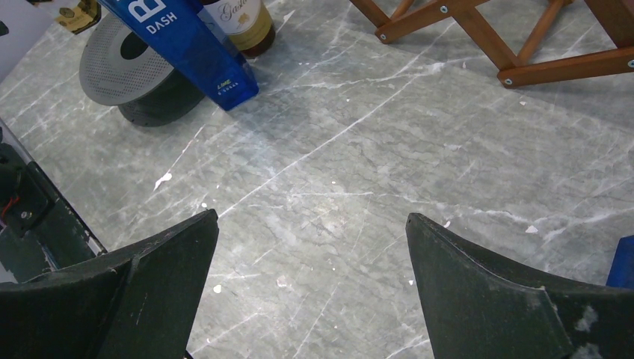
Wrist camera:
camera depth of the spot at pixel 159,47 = 33.1 cm
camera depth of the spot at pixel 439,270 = 10.6 cm
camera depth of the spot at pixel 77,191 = 49.2 cm
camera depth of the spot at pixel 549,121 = 32.7 cm
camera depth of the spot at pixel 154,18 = 30.5 cm
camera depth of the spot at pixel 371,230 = 34.5 cm
